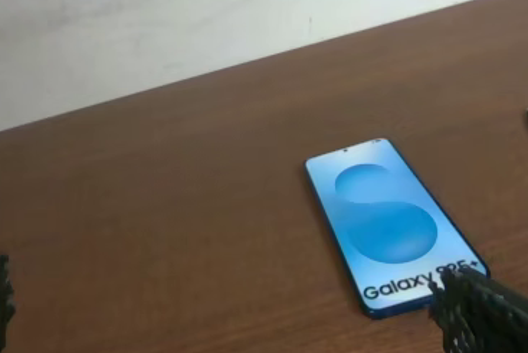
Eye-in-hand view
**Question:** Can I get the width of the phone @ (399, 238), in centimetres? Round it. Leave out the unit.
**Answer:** 8

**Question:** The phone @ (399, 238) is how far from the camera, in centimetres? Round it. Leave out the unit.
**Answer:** 30

